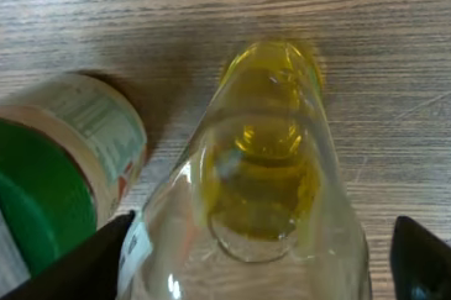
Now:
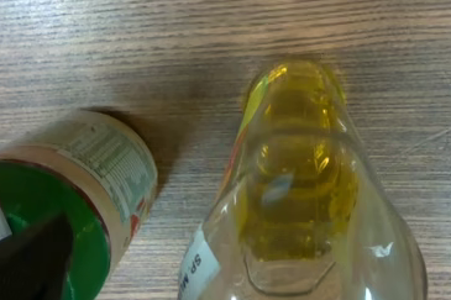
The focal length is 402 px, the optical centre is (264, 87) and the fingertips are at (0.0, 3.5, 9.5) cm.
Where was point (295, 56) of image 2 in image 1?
[287, 18]
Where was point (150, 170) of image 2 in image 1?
[138, 135]
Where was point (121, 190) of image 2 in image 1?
[108, 151]
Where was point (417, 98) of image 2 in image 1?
[411, 62]
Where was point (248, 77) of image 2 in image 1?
[239, 39]
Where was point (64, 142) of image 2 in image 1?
[49, 103]
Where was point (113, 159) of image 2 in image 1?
[98, 121]
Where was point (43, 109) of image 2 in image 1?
[29, 72]
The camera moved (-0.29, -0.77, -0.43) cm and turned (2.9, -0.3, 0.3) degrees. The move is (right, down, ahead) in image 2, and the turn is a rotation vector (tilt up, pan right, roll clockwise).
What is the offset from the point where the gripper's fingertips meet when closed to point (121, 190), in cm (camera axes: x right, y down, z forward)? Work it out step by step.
Same point in image 1: (108, 151)
Lens distortion: small, but the parallax is too slight for a reliable depth
Depth by eye ≈ 15.7 cm
Right of the camera = (x - centre x) × depth / focal length = (121 - 264) × 15.7 / 402 = -5.6 cm
Down from the camera = (y - centre y) × depth / focal length = (190 - 87) × 15.7 / 402 = 4.0 cm
Offset = (right, down, depth) - fingertips = (-5.6, 4.0, 15.7) - (0.0, 3.5, 9.5) = (-5.6, 0.5, 6.2) cm
Is that point where the fingertips would close? no
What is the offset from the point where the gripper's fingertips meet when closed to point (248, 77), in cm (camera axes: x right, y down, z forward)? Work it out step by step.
Same point in image 1: (239, 39)
Lens distortion: small
With the camera's turn undone = (239, 39) rotated by (-2.9, 0.3, -0.3) degrees = (241, 60)
Parallax in y = 60 - 77 = -17 px
Pixels from centre = 60 - 87 = -27 px
Depth = (focal length × move down - pixels from centre × move ahead) / parallax = (402 × (-0.77) - (-27) × (-0.43)) / (-17) = (-309.54 - 11.61) / (-17) = -321.15 / (-17) = 18.9 cm
Right of the camera = (x - centre x) × depth / focal length = (248 - 264) × 18.9 / 402 = -0.8 cm
Down from the camera = (y - centre y) × depth / focal length = (77 - 87) × 18.9 / 402 = -0.5 cm
Offset = (right, down, depth) - fingertips = (-0.8, -0.5, 18.9) - (0.0, 3.5, 9.5) = (-0.8, -4.0, 9.4) cm
Is that point where the fingertips would close? no
